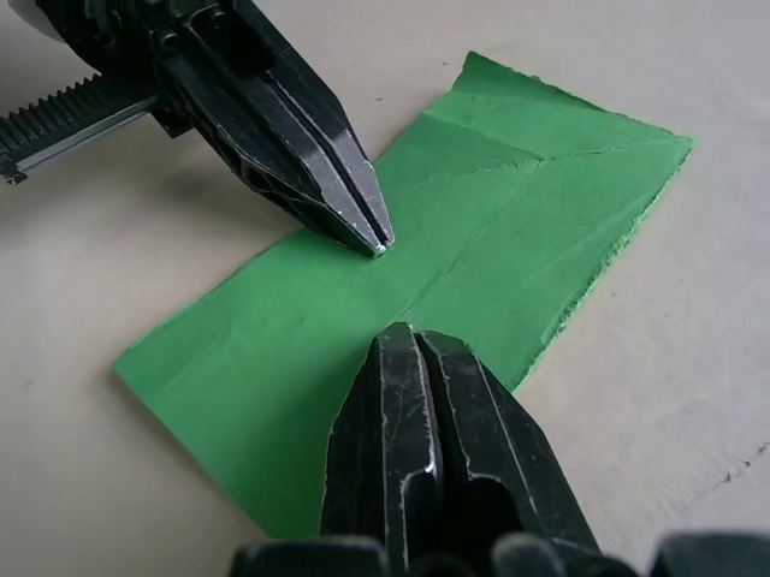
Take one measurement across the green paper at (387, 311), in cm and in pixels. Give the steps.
Real size ≈ 13.9 cm
Opposite edges: (207, 468), (615, 114)
Size in pixels = √((615 - 207)² + (468 - 114)²) = 540 px
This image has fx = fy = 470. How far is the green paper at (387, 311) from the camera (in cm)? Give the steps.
Depth = focal length · real size / size in pixels = 470 · 13.9 / 540 = 12.1 cm
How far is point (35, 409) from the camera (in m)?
0.109
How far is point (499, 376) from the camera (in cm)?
9.7
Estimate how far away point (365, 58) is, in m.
0.172
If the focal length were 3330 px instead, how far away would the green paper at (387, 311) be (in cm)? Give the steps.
Depth = focal length · real size / size in pixels = 3330 · 13.9 / 540 = 85.7 cm
